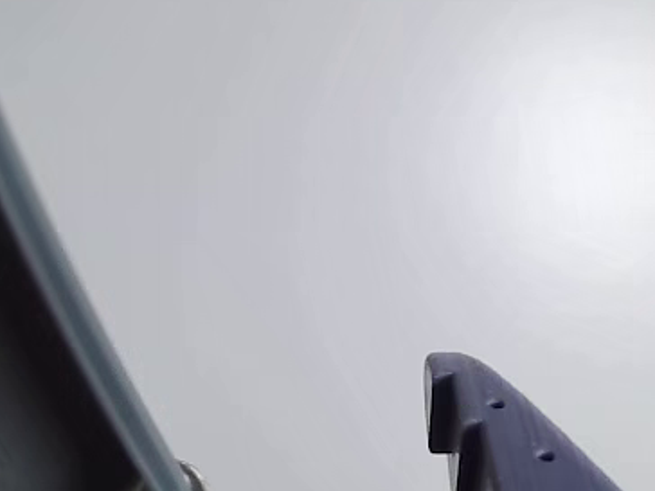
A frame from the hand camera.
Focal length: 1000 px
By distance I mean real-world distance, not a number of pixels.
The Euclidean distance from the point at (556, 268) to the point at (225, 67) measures 4 inches.
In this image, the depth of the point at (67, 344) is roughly 8 inches.
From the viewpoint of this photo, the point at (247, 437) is 11 inches away.
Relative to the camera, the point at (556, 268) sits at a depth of 11 inches.
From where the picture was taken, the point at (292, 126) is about 11 inches away.
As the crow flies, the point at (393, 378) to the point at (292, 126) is 3 inches.
